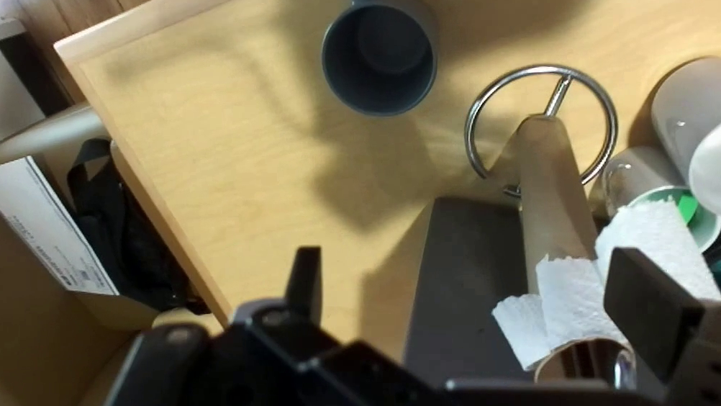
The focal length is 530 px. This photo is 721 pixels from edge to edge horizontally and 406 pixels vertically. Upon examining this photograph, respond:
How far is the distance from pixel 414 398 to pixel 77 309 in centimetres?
135.5

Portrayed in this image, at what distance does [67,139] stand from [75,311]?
43.7cm

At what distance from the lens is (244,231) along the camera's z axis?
627mm

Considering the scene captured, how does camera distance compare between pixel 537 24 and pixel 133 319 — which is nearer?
pixel 537 24

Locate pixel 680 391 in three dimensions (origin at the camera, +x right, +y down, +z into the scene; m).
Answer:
(0.052, 0.031, 0.085)

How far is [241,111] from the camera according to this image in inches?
21.54

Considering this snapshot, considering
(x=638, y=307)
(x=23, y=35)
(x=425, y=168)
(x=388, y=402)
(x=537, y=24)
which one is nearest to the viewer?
(x=388, y=402)

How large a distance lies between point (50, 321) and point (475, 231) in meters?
1.079

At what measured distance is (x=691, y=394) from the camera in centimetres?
8.4

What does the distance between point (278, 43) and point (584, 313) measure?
376mm

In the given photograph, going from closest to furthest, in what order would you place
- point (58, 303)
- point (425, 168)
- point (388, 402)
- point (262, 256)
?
point (388, 402)
point (425, 168)
point (262, 256)
point (58, 303)

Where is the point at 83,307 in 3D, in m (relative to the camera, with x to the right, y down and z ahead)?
(-0.654, 0.246, 1.253)

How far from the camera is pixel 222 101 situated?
1.793 ft

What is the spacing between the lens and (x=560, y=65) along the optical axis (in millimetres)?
463

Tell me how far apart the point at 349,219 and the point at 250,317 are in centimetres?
47.4

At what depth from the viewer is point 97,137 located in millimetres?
990

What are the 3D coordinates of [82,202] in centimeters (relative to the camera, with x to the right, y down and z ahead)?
(-53.2, -0.1, 101.5)

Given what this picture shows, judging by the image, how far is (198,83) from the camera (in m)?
0.540

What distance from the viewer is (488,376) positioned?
1.102ft

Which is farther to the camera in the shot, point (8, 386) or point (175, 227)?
point (8, 386)

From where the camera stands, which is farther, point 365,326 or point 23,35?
point 23,35

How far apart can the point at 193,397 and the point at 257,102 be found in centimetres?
47.1

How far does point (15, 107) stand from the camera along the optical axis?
4.457ft
